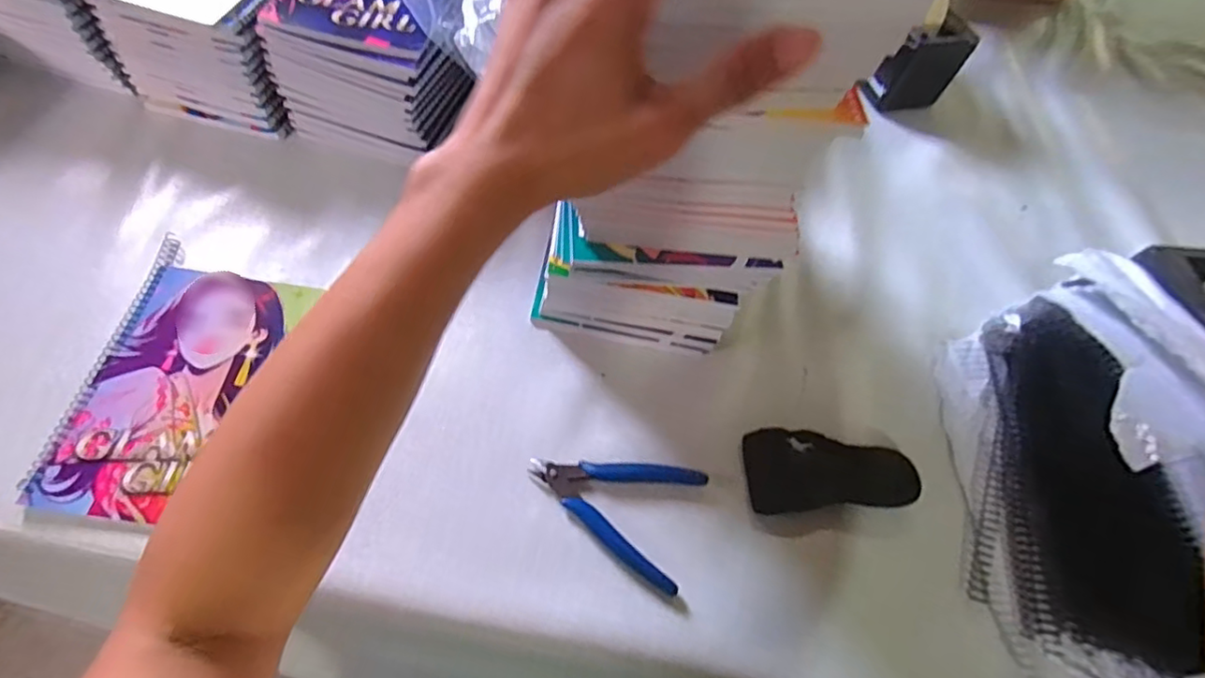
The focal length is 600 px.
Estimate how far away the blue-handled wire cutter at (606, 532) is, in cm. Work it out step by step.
Edge pixels: (530, 477), (709, 478)
Actual size across the line of sight ≈ 12.7 cm
Size in the image = √((709 - 530)² + (478 - 477)²) = 179 px
Depth = focal length · actual size / size in the image = 600 · 12.7 / 179 = 42.6 cm
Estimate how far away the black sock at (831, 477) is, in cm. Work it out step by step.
Edge pixels: (743, 473), (912, 463)
Actual size across the line of sight ≈ 12.3 cm
Size in the image = √((912 - 743)² + (473 - 463)²) = 169 px
Depth = focal length · actual size / size in the image = 600 · 12.3 / 169 = 43.7 cm
